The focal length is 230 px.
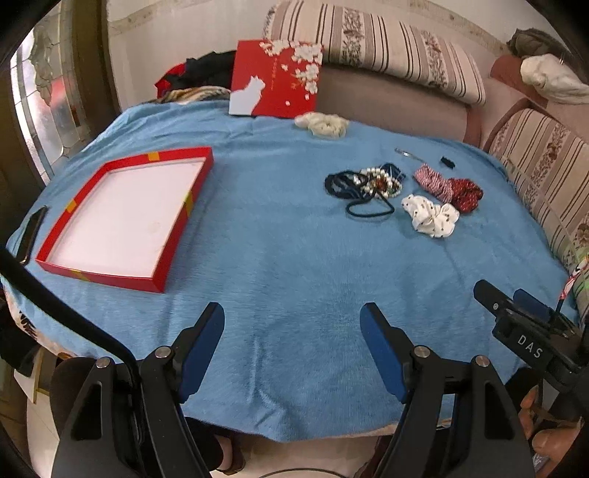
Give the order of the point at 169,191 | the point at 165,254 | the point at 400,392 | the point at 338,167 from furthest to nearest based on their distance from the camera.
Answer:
the point at 338,167, the point at 169,191, the point at 165,254, the point at 400,392

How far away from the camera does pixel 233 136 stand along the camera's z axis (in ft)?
1.423

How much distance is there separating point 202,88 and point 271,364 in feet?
2.594

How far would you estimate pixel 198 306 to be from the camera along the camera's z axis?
200 mm

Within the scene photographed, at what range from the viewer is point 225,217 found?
282mm

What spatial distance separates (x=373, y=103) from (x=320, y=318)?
64.0 cm

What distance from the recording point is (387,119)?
571 millimetres

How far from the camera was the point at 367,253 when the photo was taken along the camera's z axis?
0.260 metres

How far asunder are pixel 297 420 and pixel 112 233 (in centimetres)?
31.7

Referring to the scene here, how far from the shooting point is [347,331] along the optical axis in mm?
197

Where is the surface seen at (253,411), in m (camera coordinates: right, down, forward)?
(-0.034, 0.142, 0.154)

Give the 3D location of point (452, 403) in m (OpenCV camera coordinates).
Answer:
(0.163, 0.160, 0.145)

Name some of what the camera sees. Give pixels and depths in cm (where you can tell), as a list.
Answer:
- open red box tray [122,217]: 26.2 cm
- dark phone [31,232]
- cream scrunchie [324,125]: 45.2 cm

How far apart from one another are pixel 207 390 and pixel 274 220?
209 millimetres

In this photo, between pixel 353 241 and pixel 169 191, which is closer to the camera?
pixel 353 241

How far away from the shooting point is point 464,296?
22.2 cm

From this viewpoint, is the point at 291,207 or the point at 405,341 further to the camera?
the point at 291,207

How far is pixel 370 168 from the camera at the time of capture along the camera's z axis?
1.186 ft
